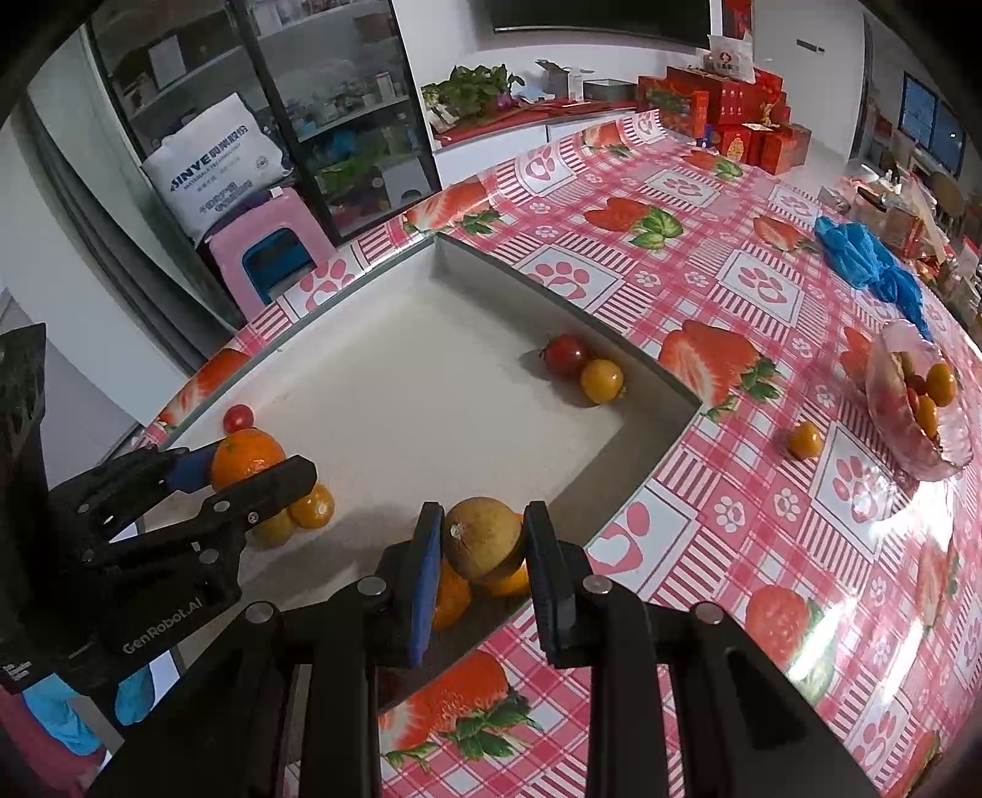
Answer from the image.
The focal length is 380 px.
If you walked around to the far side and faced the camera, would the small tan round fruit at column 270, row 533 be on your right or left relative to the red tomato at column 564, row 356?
right
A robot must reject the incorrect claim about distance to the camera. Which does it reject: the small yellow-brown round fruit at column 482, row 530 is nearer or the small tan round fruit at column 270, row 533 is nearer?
the small tan round fruit is nearer
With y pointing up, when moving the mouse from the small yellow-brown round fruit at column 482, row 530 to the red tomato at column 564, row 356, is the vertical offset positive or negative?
positive
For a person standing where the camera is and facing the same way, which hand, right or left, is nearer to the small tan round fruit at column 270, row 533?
left
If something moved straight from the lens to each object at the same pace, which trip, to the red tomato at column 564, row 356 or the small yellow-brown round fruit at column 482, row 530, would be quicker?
the small yellow-brown round fruit
